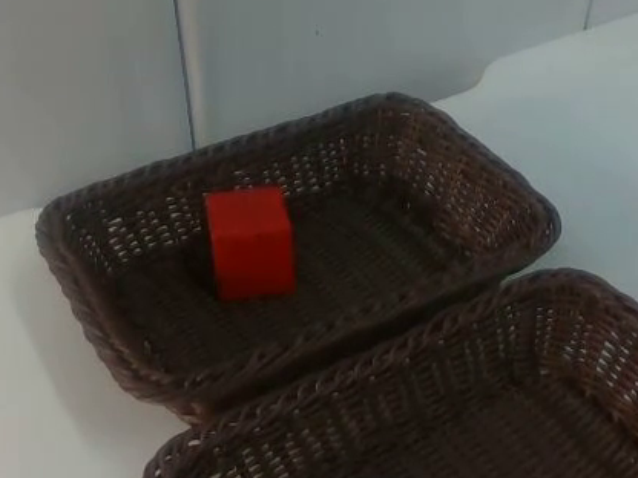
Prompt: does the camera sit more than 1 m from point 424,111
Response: no

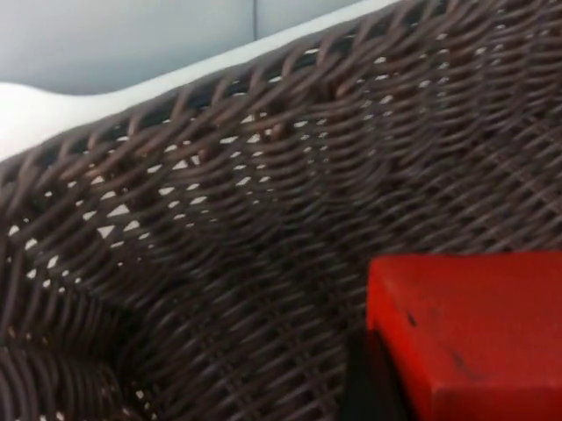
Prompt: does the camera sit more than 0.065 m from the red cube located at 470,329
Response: yes

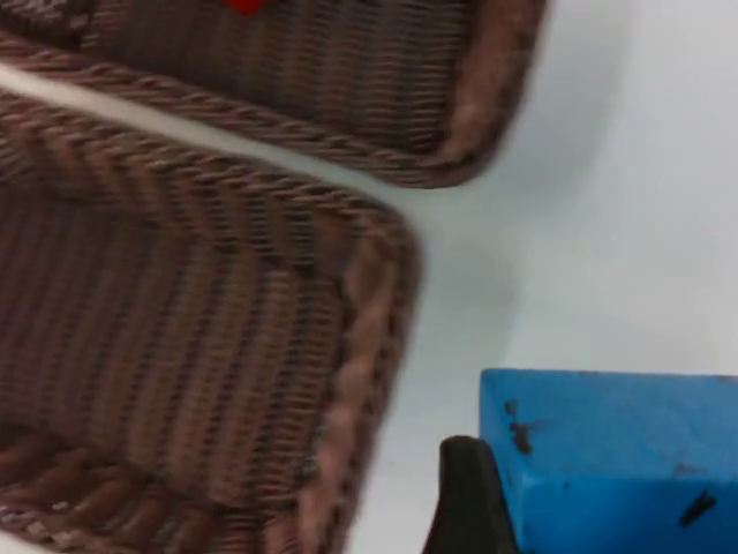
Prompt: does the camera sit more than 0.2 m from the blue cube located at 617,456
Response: no

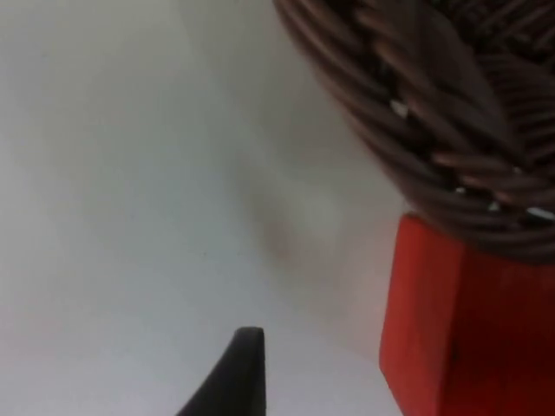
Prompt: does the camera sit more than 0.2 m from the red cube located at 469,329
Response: no

